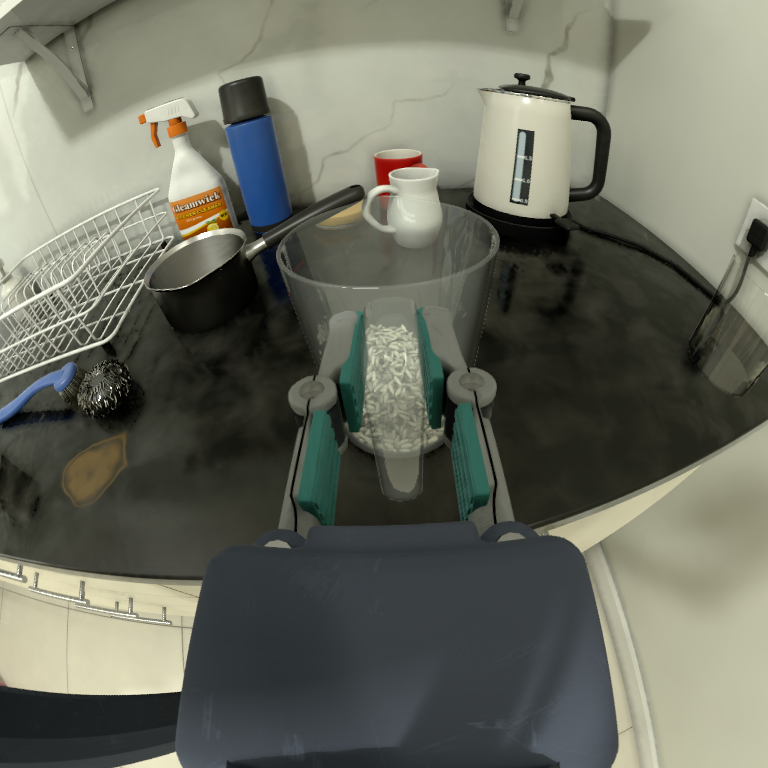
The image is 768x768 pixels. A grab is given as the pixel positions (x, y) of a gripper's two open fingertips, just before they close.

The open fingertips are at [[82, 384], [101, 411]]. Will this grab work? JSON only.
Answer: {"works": false, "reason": "finger_hits_object"}

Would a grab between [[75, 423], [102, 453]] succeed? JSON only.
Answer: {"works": false, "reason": "misses"}

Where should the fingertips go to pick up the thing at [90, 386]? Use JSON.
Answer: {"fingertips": [[86, 422], [138, 366]]}

